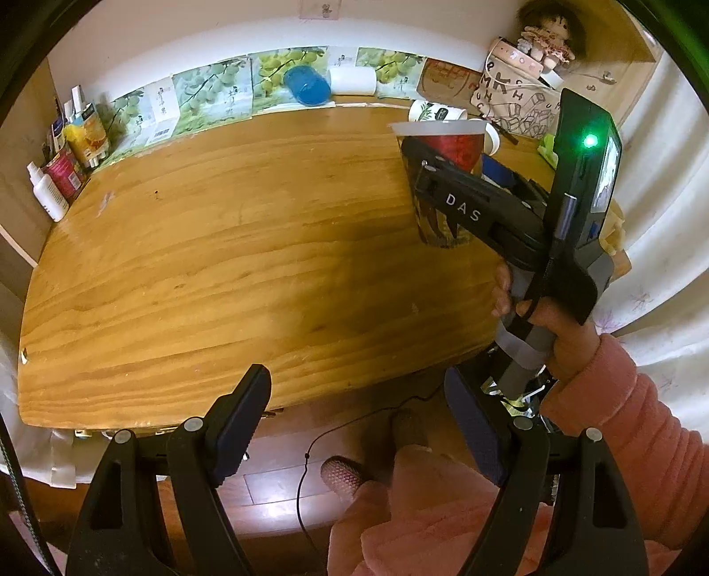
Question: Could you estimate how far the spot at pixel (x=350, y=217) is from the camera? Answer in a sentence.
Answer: In this image, the depth of the spot at pixel (x=350, y=217) is roughly 29.4 cm.

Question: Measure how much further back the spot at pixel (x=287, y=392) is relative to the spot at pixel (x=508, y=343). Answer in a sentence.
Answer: Along the depth axis, the spot at pixel (x=287, y=392) lies beyond the spot at pixel (x=508, y=343) by 3.0 cm.

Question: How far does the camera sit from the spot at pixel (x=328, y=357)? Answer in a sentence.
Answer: The photo places the spot at pixel (x=328, y=357) at a depth of 22.6 cm.

